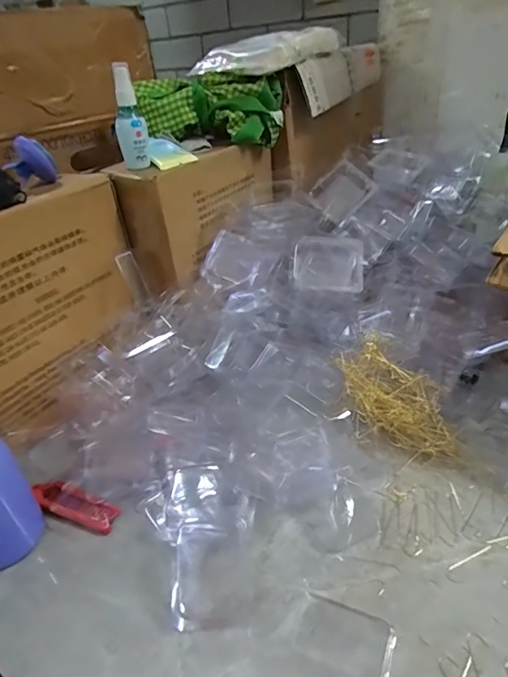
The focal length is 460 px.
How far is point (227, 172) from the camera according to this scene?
69.3 cm

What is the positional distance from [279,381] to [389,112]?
75.9cm

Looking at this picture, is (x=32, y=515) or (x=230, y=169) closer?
(x=32, y=515)

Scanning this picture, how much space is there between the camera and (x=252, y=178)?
743 mm

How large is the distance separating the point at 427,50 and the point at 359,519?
2.827 feet

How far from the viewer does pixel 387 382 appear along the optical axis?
20.82 inches

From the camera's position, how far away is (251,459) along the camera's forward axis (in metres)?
0.503

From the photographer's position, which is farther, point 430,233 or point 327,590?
point 430,233

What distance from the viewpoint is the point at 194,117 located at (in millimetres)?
707

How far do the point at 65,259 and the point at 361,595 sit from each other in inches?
19.05

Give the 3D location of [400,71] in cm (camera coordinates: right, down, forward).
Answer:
(29.9, -54.5, 94.7)

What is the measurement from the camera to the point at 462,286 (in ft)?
2.080

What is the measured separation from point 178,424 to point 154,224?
10.74 inches

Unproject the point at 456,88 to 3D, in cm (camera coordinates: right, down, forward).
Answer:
(38.1, -46.9, 87.1)

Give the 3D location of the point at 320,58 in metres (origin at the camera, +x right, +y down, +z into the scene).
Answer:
(0.109, -0.456, 0.756)

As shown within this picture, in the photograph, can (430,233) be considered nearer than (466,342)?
No

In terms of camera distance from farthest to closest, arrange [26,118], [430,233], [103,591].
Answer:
[26,118], [430,233], [103,591]

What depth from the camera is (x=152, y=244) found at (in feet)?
2.102

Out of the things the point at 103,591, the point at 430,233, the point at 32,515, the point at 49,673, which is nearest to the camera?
the point at 49,673

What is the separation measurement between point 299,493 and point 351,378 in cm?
14.7

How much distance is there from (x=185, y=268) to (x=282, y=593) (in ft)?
1.386

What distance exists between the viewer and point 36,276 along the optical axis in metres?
0.538

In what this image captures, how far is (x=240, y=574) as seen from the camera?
415mm
